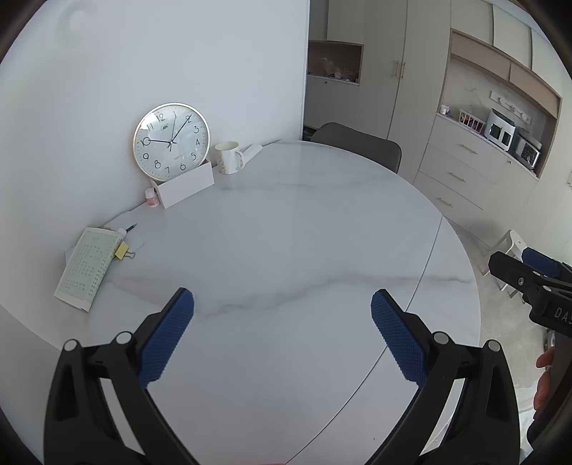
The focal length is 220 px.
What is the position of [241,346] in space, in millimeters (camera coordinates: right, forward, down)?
(-74, 360, 207)

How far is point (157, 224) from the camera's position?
22.78 inches

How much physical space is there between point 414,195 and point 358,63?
6.232ft

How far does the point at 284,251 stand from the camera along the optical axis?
52.5 centimetres

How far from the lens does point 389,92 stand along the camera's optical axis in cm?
156.7

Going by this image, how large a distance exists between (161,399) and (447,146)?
2.354m

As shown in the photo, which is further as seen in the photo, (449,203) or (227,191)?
(449,203)

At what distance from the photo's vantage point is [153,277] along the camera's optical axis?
1.486ft

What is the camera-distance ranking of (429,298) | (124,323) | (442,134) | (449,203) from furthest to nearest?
(449,203), (442,134), (429,298), (124,323)

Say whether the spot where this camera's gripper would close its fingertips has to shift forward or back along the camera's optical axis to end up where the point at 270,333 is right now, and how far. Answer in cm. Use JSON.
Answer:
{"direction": "forward", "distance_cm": 25.2}

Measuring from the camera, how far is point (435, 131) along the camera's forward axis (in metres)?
1.472

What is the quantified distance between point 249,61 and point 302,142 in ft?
1.552

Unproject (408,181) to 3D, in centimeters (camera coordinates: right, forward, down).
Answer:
(129.7, 195.1, -53.3)

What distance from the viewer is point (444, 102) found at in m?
1.373

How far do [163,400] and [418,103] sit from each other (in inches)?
92.67

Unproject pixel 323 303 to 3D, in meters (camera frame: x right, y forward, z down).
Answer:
(0.084, 0.429, 0.143)

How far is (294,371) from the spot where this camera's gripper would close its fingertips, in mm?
288

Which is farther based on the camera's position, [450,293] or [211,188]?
[211,188]

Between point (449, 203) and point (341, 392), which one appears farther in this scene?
point (449, 203)

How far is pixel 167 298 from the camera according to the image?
0.418m

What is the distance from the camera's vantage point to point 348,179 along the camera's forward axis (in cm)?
77.1

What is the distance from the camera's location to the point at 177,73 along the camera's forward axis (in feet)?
1.653

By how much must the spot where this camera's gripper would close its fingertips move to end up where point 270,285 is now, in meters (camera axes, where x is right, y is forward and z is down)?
(-0.025, 0.327, 0.075)

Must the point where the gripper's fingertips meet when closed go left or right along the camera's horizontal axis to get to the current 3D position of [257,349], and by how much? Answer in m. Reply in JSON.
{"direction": "left", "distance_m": 0.044}

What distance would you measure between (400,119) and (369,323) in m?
2.015

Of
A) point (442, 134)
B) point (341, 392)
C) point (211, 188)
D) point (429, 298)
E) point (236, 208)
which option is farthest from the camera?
point (442, 134)

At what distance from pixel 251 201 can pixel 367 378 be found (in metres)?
0.558
